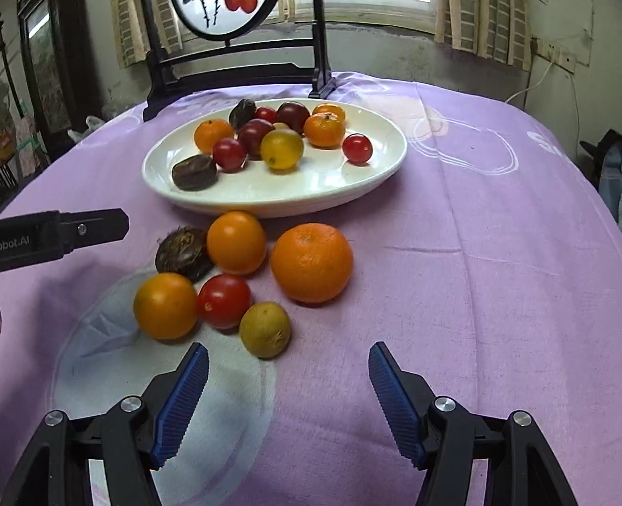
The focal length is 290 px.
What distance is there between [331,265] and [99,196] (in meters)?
0.298

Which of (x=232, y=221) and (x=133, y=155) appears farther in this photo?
(x=133, y=155)

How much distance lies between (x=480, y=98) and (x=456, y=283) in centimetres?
50.4

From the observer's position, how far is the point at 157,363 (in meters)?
0.138

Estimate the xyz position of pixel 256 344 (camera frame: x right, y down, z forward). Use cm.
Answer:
(-2.6, 4.4, 13.3)

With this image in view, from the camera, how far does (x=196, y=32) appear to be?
1.364ft

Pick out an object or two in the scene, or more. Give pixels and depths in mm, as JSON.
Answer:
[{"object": "orange tomato", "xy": [166, 305], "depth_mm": 134}, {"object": "brown chestnut", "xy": [183, 253], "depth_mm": 171}, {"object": "yellow-green fruit", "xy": [265, 328], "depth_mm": 132}, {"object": "red tomato", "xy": [224, 300], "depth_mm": 141}, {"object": "white plate", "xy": [269, 207], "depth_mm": 176}]

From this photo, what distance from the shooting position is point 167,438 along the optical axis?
0.062 meters

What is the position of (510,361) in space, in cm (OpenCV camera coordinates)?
(11.8, 5.9, 12.9)

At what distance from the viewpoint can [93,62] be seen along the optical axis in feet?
3.225

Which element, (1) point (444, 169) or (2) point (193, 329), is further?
(1) point (444, 169)

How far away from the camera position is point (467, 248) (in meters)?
0.192

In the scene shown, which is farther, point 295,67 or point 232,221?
point 295,67

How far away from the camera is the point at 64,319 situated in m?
0.155

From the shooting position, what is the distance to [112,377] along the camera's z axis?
128mm

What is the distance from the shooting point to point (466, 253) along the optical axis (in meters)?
0.189

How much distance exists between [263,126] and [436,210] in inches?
6.94

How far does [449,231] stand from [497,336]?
0.302 ft
